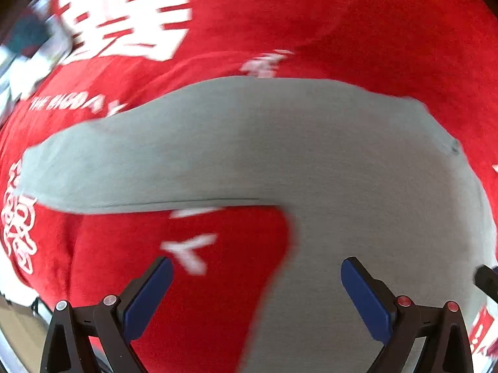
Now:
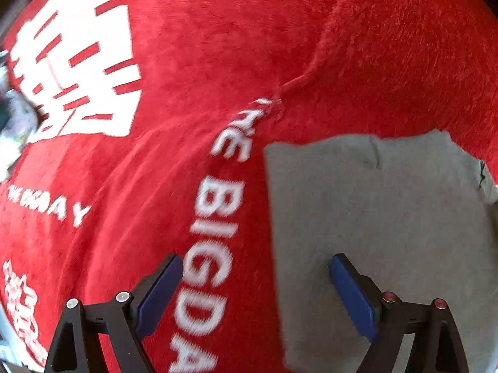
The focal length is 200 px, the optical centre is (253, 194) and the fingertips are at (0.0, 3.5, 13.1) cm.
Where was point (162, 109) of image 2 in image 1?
[204, 45]
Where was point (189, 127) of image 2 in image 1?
[225, 59]
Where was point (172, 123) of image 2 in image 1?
[210, 55]
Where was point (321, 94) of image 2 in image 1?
[324, 51]
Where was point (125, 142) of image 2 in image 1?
[165, 64]
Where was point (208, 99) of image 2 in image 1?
[243, 44]
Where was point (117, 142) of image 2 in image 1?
[157, 64]
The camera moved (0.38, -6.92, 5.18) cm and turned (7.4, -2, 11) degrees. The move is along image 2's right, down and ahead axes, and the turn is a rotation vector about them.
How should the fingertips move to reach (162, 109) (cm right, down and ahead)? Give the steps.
Match in image 1: (204, 45)
Lens distortion: too large to triangulate
Depth ≈ 19.1 cm
Right of the camera ≈ -10.1 cm
Down from the camera ≈ -9.5 cm
From the fingertips = (right, down, depth) − fingertips = (-10.1, -9.5, 19.1) − (0.0, 3.5, 13.1) = (-10.1, -13.0, 6.0) cm
Between the fingers? no
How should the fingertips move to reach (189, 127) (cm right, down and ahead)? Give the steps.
Match in image 1: (225, 59)
Lens distortion: too large to triangulate
Depth ≈ 17.3 cm
Right of the camera ≈ -6.1 cm
Down from the camera ≈ -6.3 cm
From the fingertips = (right, down, depth) − fingertips = (-6.1, -6.3, 17.3) − (0.0, 3.5, 13.1) = (-6.1, -9.8, 4.2) cm
Between the fingers? no
